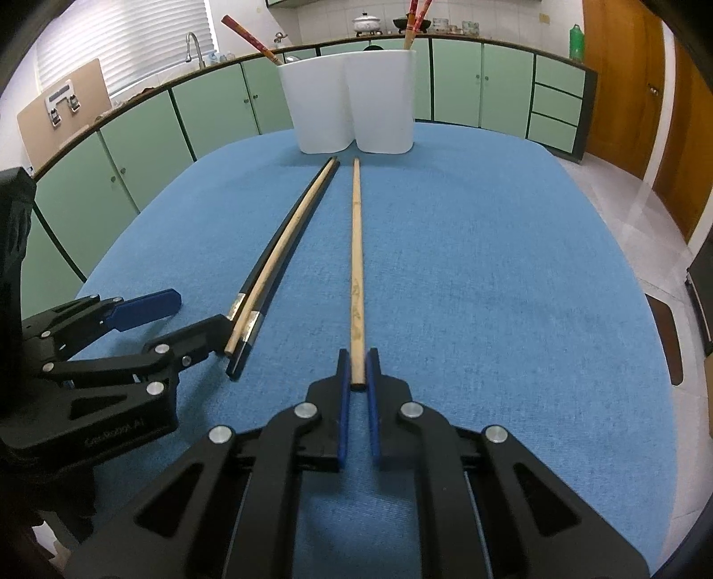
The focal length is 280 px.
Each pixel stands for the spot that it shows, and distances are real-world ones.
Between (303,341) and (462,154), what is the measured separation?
268 mm

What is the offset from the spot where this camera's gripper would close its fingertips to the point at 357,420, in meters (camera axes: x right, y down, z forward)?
(-0.001, 0.019, -0.020)

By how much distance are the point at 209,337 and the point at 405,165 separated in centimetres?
23.5

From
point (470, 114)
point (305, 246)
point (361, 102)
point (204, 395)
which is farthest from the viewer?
point (470, 114)

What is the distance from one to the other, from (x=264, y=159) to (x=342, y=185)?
15.5 cm

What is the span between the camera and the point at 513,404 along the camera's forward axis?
0.103 metres

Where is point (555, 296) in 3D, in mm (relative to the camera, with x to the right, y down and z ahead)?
(122, 3, 136)

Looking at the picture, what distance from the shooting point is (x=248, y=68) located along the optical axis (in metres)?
1.135

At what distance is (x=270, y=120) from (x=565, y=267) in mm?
1893

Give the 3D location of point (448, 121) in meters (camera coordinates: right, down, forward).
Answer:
(0.676, -1.265, 1.664)

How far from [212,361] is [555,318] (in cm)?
19.7

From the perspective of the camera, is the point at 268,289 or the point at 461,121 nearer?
the point at 268,289

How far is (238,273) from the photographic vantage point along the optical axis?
0.583 feet

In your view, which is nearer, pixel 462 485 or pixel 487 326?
pixel 462 485

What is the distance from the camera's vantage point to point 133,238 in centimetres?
25.0

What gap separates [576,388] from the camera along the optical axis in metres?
0.099

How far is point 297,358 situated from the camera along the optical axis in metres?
0.132

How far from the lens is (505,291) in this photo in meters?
0.143

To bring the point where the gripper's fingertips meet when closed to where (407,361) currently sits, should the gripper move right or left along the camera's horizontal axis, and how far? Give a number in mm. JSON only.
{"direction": "right", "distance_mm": 23}

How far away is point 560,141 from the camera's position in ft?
4.239

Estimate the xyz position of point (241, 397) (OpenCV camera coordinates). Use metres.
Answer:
(-0.058, 0.053, 0.120)

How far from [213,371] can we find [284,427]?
0.280 ft

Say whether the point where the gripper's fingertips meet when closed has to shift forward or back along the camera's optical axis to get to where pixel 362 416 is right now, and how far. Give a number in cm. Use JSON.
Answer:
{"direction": "back", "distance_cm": 1.9}

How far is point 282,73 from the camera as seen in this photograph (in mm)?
217

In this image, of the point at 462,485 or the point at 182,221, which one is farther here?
the point at 182,221

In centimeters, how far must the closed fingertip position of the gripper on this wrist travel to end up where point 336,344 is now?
1.7

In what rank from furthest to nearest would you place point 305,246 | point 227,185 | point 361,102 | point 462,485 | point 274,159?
point 274,159 → point 227,185 → point 361,102 → point 305,246 → point 462,485
